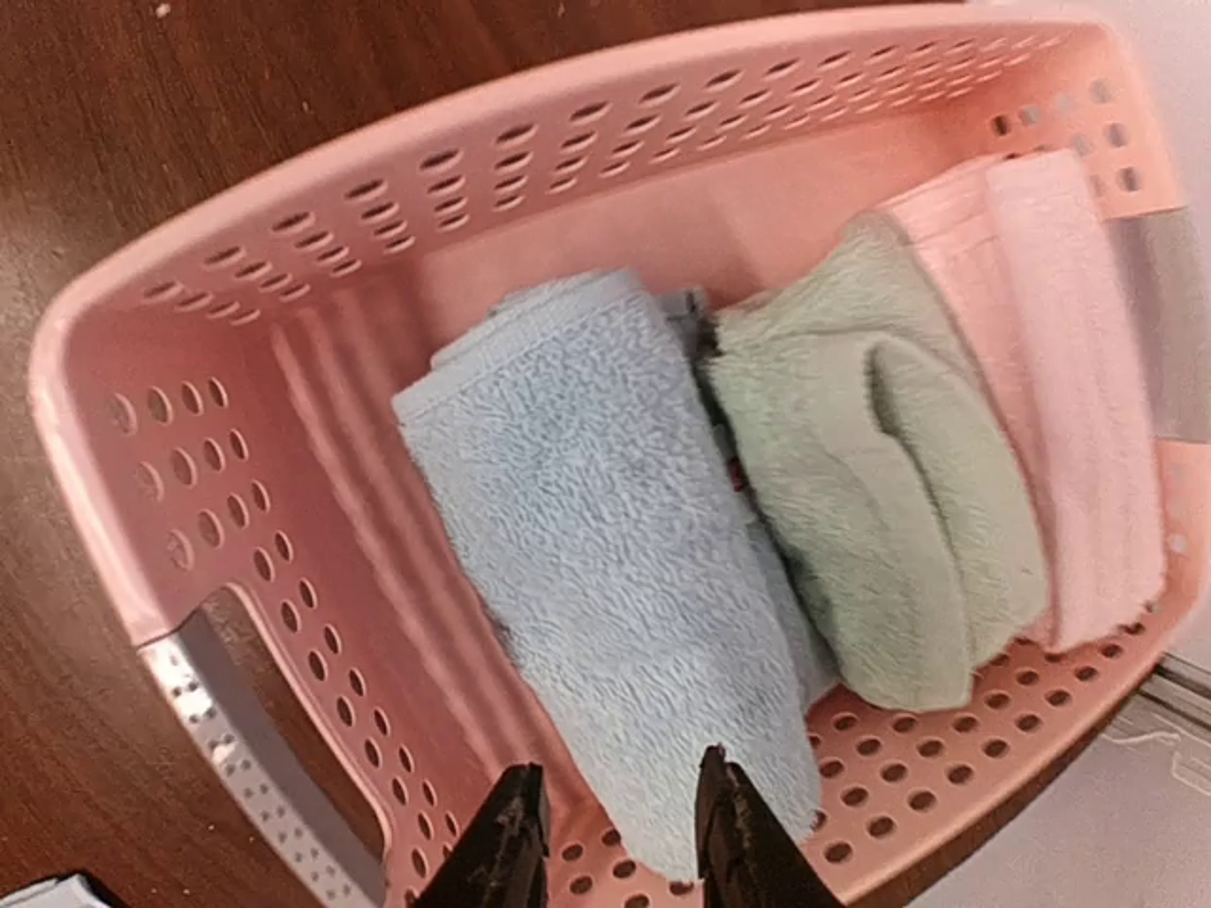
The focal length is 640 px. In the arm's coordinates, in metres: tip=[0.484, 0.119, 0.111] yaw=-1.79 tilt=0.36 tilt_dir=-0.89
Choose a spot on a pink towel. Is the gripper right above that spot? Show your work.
Pink towel: pixel (1011, 244)
Spot straight below the gripper: (568, 649)
Offset right in the picture ≈ 0.110 m
Offset up in the picture ≈ 0.097 m
Picture right, in the arm's axes = (cos(yaw), sin(yaw)) = (cos(-1.79), sin(-1.79)) = (-0.217, -0.976)
Picture up, in the arm's axes = (-sin(yaw), cos(yaw)) = (0.976, -0.217)
Move = offset right * picture right + offset up * picture up = 0.110 * (-0.217, -0.976) + 0.097 * (0.976, -0.217) = (0.071, -0.128) m
New position = tip + move = (0.484, 0.119) + (0.071, -0.128) = (0.555, -0.009) m
Distance to move = sqrt(0.071^2 + (-0.128)^2) = 0.146 m
Lined up (within 0.02 m)? 0.146 >= 0.02, so no
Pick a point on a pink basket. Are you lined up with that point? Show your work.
Pink basket: pixel (216, 373)
Spot straight below the gripper: (568, 649)
Offset right in the picture ≈ -0.086 m
Offset up in the picture ≈ 0.070 m
Picture right, in the arm's axes = (cos(yaw), sin(yaw)) = (cos(-1.79), sin(-1.79)) = (-0.217, -0.976)
Picture up, in the arm's axes = (-sin(yaw), cos(yaw)) = (0.976, -0.217)
Move = offset right * picture right + offset up * picture up = -0.086 * (-0.217, -0.976) + 0.070 * (0.976, -0.217) = (0.087, 0.069) m
New position = tip + move = (0.484, 0.119) + (0.087, 0.069) = (0.571, 0.188) m
Distance to move = sqrt(0.087^2 + 0.069^2) = 0.111 m
Lined up (within 0.02 m)? 0.111 >= 0.02, so no
